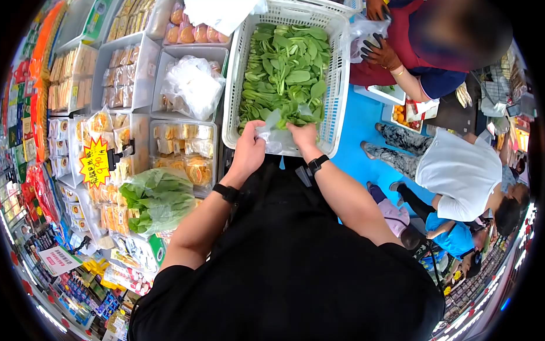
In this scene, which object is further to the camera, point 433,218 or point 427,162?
point 433,218

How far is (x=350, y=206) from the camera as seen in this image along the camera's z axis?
1.332 feet

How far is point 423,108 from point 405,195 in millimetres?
1052

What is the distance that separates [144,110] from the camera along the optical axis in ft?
1.85

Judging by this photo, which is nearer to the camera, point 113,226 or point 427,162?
point 113,226

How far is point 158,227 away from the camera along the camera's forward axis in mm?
549

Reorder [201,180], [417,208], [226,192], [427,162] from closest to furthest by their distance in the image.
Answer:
[226,192] < [201,180] < [427,162] < [417,208]

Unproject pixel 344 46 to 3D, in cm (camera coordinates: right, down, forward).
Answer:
(27.4, -45.5, 51.2)

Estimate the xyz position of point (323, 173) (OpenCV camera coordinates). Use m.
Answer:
(0.142, 0.009, 0.486)

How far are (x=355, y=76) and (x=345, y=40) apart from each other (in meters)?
0.38

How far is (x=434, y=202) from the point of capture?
69.3 centimetres

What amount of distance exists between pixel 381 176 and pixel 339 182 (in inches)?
63.35

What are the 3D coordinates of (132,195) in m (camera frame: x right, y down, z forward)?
(-0.450, 0.088, 0.446)

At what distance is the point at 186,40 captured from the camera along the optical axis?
51.1 cm

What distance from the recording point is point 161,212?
52.6 centimetres

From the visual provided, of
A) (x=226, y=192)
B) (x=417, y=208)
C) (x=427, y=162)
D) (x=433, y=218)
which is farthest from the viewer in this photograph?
(x=417, y=208)

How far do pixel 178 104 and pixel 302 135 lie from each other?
50.2 cm

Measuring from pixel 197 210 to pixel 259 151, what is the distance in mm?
207

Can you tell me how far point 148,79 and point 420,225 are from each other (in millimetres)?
2233

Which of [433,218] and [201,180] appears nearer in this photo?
[201,180]

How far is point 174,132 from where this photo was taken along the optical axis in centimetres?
66.3

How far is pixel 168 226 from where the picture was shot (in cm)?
58.4

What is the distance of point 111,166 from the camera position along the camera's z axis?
36.4cm
